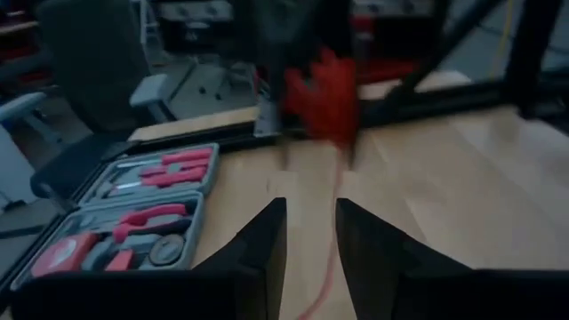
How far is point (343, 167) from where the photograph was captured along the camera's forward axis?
42.4cm

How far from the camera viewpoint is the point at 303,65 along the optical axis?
0.423ft

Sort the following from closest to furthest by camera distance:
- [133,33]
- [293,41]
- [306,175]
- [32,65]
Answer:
[293,41] → [306,175] → [133,33] → [32,65]

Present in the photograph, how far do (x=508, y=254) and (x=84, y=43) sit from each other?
4.997 ft

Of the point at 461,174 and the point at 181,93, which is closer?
the point at 461,174

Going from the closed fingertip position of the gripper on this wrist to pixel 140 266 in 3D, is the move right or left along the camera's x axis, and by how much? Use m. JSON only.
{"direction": "left", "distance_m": 0.173}

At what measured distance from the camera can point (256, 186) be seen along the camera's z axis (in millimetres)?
423

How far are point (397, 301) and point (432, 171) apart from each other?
0.365m

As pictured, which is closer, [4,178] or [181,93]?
[4,178]

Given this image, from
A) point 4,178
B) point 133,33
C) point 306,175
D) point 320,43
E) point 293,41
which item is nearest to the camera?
point 293,41

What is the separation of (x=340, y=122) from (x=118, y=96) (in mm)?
1448

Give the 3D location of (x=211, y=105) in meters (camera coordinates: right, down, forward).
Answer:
(-0.730, -0.554, 2.789)

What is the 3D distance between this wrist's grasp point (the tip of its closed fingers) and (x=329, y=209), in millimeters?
258

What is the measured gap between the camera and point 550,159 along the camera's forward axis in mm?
360

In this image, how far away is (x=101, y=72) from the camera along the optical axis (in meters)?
1.250

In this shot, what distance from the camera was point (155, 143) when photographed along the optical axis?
56.0 centimetres

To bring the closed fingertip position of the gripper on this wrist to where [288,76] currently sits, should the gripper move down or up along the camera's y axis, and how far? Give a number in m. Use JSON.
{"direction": "up", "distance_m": 0.057}

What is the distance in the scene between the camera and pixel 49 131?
1286 mm

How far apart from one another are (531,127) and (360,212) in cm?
47.7

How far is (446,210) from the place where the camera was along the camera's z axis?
326mm

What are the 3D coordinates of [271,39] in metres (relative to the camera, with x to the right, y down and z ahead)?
(-0.006, -0.050, 0.117)

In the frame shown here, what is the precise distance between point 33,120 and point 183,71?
107.16 inches

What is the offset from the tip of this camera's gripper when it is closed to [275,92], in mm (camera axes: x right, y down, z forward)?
(-15, -51, 23)

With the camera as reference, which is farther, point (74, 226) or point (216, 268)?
point (74, 226)

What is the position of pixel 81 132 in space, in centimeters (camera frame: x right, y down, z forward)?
(-186.7, -27.7, 259.4)

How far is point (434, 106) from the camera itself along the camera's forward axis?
0.490 meters

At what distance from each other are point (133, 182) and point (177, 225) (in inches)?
6.17
